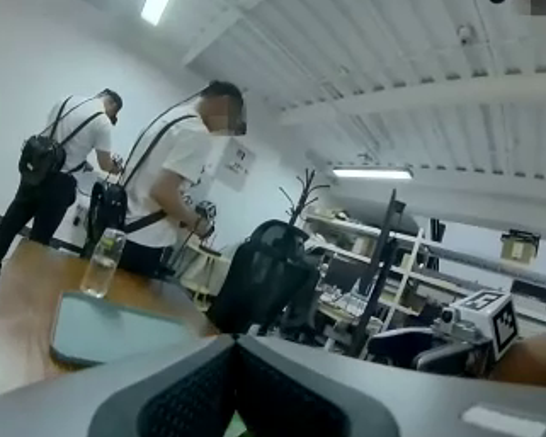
Operator: Estimate depth: the surface at (128, 215). (Unit: metres) Tell me briefly.
Robot: Its depth is about 0.88 m.
Operator: Estimate depth: the surface at (19, 133). (Unit: metres) Tell me briefly.
Robot: Its depth is about 1.76 m.
Operator: Estimate depth: the surface at (72, 262). (Unit: metres) Tell me briefly.
Robot: Its depth is about 0.63 m.
Operator: Estimate depth: the surface at (307, 26). (Unit: metres) Tell me briefly.
Robot: Its depth is about 1.93 m.
